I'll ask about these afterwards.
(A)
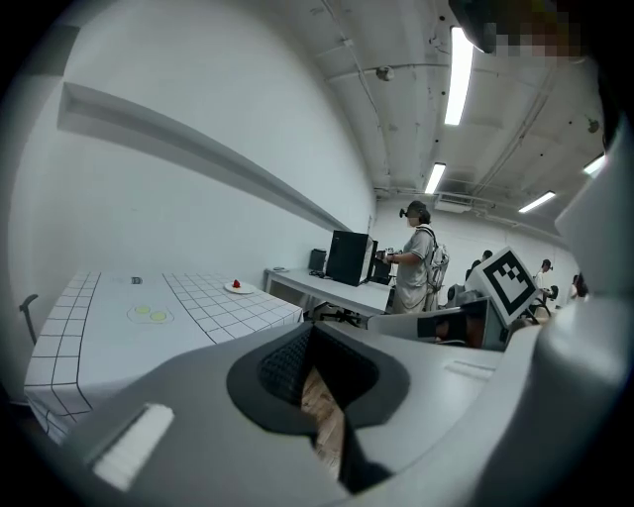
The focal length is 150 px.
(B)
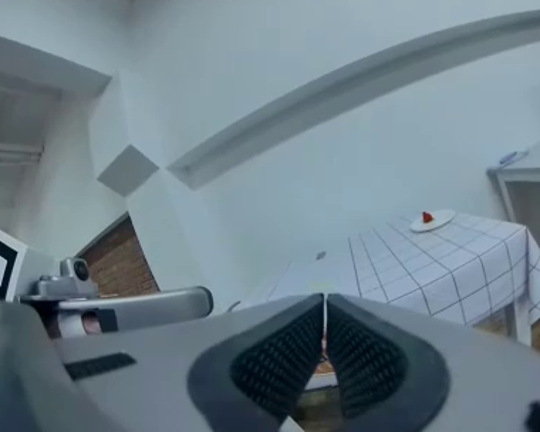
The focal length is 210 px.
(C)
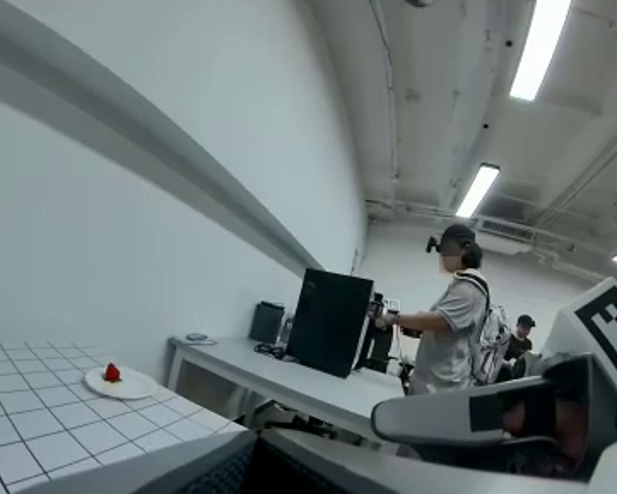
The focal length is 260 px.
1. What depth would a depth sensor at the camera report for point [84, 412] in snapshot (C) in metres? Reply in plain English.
About 0.25 metres.
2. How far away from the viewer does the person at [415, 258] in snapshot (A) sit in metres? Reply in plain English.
1.13 metres, roughly.
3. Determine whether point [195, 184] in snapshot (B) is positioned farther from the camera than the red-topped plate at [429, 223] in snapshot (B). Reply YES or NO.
YES.
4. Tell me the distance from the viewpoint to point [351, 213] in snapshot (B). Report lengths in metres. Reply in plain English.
I'd estimate 0.96 metres.
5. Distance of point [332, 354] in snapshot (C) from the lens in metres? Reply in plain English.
About 1.11 metres.
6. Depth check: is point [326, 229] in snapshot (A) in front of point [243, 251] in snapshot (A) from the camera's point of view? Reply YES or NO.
NO.
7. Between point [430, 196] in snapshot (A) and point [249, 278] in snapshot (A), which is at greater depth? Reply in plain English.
Point [430, 196] in snapshot (A) is further away.
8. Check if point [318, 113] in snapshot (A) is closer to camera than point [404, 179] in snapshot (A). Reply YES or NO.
YES.
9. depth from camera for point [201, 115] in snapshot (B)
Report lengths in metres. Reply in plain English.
1.01 metres.
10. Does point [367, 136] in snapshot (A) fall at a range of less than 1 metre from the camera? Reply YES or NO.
NO.
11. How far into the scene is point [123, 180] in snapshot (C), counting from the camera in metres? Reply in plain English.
Close to 0.72 metres.
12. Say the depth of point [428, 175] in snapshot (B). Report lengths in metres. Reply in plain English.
I'd say 0.79 metres.
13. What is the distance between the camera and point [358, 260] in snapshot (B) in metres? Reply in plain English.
Close to 0.61 metres.
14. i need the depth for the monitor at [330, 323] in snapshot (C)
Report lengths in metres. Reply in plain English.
Around 1.16 metres.
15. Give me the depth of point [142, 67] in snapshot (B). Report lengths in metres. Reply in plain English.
I'd estimate 1.12 metres.
